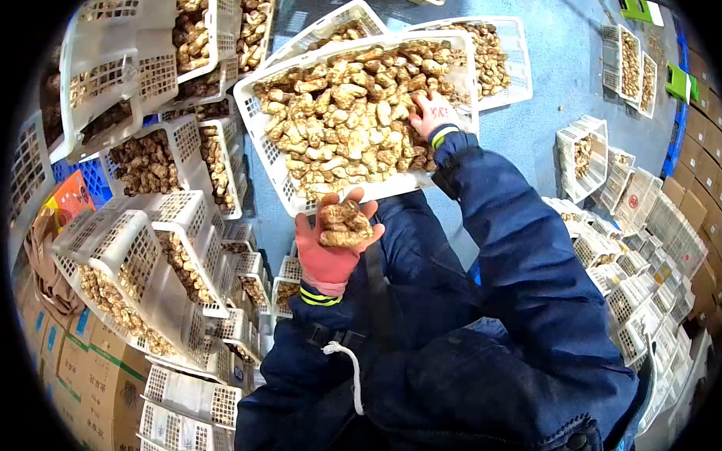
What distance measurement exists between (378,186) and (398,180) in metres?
0.051

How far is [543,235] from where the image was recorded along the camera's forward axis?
0.765 ft

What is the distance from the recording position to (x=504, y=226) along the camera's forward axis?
292 millimetres

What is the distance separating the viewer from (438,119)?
41.4 cm

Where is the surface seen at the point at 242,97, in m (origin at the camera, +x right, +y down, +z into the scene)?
(-0.236, -0.252, 0.386)

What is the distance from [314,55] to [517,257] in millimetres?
462

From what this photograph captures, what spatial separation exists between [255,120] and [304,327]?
410 mm

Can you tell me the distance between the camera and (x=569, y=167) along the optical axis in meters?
0.917

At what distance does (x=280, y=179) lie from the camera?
1.724 ft

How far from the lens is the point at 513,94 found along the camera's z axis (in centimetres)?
71.4

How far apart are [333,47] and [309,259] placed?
14.79 inches

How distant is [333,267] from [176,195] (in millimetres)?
448

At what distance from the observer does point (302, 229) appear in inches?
11.77

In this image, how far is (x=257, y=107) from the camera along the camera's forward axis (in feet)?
1.448

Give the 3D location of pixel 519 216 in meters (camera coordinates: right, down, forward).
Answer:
(0.219, -0.013, 0.281)

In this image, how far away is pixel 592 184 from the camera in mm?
968

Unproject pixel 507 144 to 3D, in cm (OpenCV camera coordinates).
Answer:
(70.6, -39.8, 96.8)
